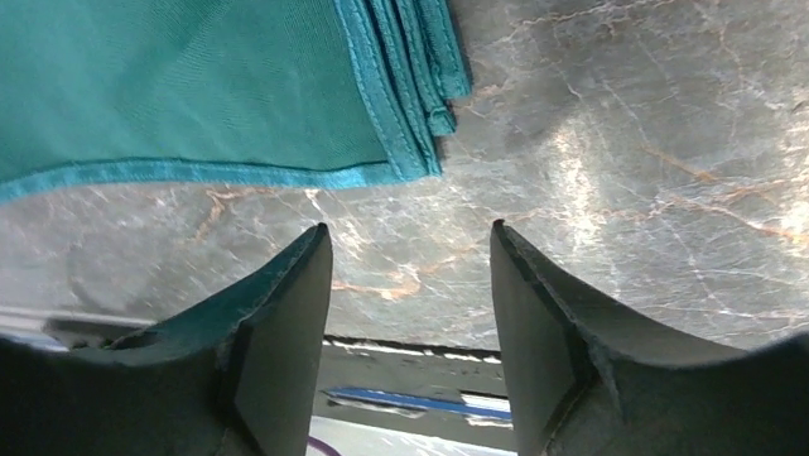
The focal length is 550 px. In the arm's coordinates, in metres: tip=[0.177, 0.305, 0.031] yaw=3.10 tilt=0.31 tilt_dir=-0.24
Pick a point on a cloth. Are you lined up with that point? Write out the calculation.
Cloth: pixel (172, 25)
Going straight down, the gripper lands at: (433, 179)
Gap right in the picture ≈ -0.076 m
Gap up in the picture ≈ 0.040 m
Picture right, in the arm's axes = (cos(yaw), sin(yaw)) = (cos(3.10), sin(3.10)) = (-0.999, 0.042)
Picture up, in the arm's axes = (-sin(yaw), cos(yaw)) = (-0.042, -0.999)
Move = gap right × picture right + gap up × picture up = -0.076 × (-0.999, 0.042) + 0.040 × (-0.042, -0.999) = (0.074, -0.043) m
New position = tip + move = (0.177, 0.305) + (0.074, -0.043) = (0.251, 0.262) m
Distance to move = √(0.074² + (-0.043)²) = 0.086 m
Lined up (within 0.02 m)? 0.086 ≥ 0.02, so no
